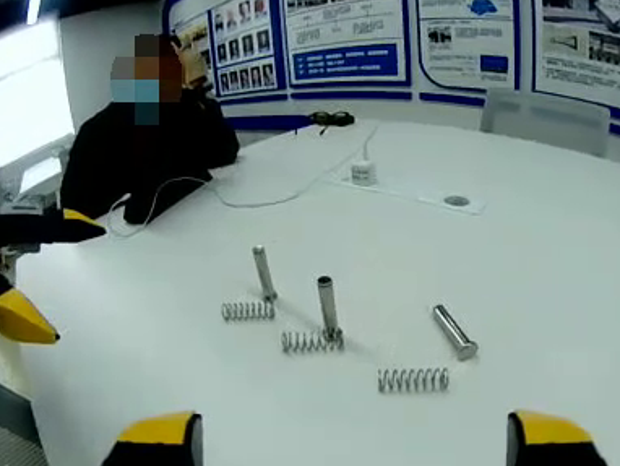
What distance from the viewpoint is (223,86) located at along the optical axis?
3.57 metres

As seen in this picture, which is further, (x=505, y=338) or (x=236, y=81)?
(x=236, y=81)

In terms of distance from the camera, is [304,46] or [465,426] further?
[304,46]

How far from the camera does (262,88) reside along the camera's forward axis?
3.18 meters

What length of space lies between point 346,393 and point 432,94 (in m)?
2.30

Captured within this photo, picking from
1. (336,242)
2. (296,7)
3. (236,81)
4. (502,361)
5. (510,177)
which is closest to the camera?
(502,361)

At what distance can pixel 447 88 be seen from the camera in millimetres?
2003

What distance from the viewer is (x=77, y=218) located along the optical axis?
0.27 metres

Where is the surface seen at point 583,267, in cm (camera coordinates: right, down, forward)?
(31.6, 3.5, 30.3)

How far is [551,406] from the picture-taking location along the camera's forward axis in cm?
17.4

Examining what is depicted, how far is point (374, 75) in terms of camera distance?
7.652 feet

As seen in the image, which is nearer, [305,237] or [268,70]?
[305,237]

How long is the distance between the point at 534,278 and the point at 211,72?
4.06m

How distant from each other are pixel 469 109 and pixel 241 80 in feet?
7.81

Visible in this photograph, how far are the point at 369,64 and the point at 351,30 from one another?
0.32 meters

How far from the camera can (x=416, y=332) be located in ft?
0.89

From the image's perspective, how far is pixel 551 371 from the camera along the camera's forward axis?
201 millimetres

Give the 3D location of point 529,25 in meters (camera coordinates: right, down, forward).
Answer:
(1.220, -1.267, 1.420)

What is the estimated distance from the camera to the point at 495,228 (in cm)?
40.9

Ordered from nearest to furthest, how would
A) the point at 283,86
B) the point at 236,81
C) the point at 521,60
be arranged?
the point at 521,60
the point at 283,86
the point at 236,81

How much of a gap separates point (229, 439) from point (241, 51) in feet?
11.89

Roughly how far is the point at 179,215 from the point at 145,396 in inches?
15.88

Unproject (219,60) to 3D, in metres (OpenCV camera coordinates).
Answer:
(-1.059, -1.929, 3.414)
